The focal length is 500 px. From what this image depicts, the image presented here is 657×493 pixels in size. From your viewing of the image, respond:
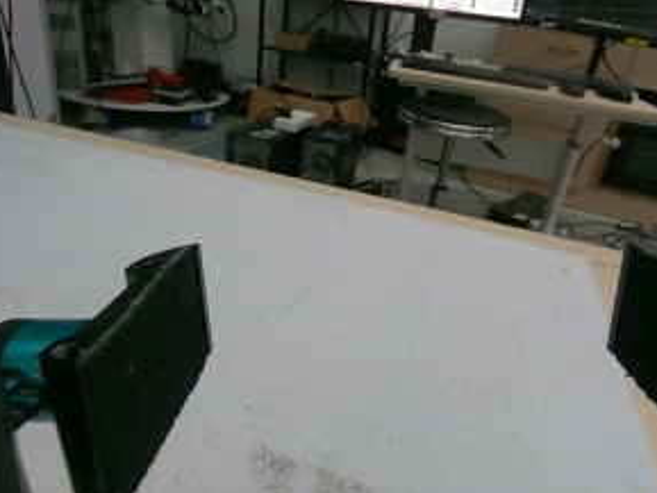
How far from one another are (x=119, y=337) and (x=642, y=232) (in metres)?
2.68

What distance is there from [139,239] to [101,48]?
3.10 meters

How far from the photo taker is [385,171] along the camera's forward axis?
254.7 cm

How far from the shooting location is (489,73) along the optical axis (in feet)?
4.74

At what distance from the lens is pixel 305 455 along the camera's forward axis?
20.5cm

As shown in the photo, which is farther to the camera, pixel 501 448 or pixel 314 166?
pixel 314 166

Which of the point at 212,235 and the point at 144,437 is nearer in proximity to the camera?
the point at 144,437

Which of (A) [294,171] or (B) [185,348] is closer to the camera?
(B) [185,348]

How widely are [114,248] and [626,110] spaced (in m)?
1.41

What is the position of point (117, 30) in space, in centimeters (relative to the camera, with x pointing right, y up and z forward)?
(-122.4, 125.6, 293.7)

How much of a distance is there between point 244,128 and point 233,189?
4.303 ft

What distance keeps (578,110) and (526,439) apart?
4.389 ft

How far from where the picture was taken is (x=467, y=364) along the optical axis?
0.27 m

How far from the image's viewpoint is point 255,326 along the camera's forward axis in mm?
280

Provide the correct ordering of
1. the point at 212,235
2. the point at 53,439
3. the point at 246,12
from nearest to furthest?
the point at 53,439 → the point at 212,235 → the point at 246,12

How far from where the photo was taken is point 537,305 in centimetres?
33.0

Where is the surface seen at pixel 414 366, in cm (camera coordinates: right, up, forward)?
(4.6, -6.4, 26.1)

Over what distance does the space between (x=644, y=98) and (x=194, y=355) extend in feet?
8.68

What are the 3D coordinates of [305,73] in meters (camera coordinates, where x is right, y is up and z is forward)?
(-0.145, 1.139, 3.276)

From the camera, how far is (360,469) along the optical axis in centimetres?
20.2

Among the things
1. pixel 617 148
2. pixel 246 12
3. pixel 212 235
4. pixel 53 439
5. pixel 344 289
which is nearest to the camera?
pixel 53 439

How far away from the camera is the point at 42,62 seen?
6.800 feet

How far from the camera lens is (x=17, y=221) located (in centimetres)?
36.1
